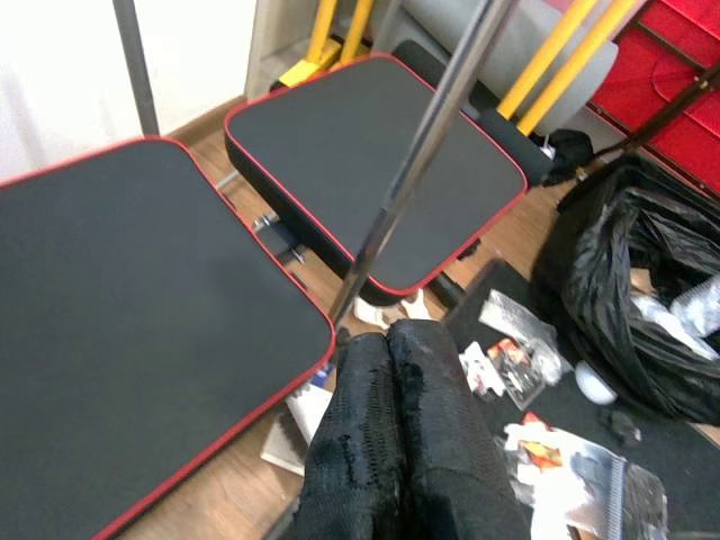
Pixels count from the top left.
The estimated depth of the surface at x=359, y=18 from the camera is 106.8 cm.
The depth at the surface at x=593, y=514 is 80.0 cm.
Of the surface at x=543, y=212 and the surface at x=42, y=254, the one in front from the camera's view is the surface at x=42, y=254.
The surface at x=209, y=411 has a depth from the camera of 30.9 cm.
